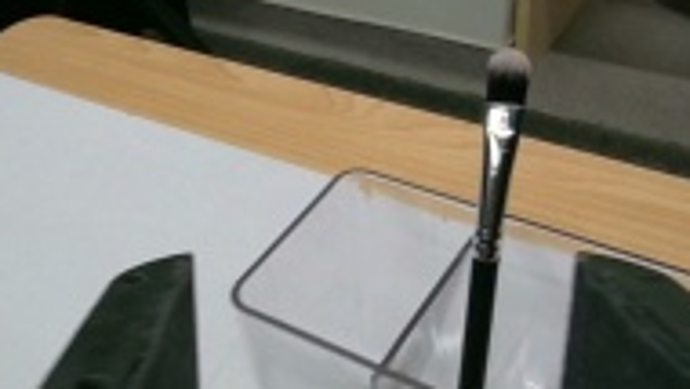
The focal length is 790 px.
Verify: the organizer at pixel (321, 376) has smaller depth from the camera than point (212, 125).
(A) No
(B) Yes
B
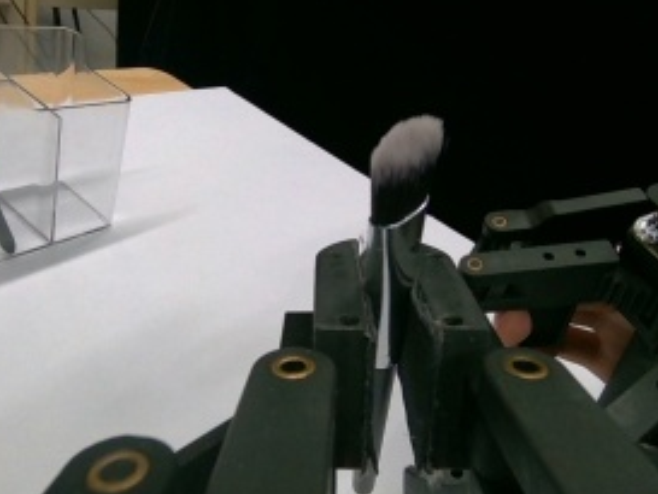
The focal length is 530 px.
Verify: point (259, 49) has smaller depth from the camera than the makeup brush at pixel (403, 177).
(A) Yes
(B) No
B
